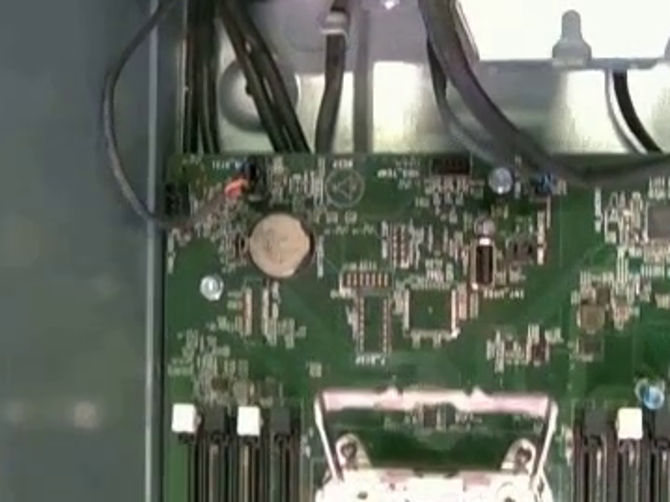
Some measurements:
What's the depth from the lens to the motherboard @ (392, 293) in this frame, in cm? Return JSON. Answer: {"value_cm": 24.0}
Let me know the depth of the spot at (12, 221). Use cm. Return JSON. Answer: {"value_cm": 16.8}
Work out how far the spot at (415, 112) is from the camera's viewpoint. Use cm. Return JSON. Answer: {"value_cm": 25.3}
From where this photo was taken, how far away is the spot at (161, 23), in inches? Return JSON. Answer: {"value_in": 9.7}
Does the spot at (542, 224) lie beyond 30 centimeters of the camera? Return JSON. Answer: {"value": false}
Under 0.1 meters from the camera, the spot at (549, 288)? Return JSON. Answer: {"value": false}
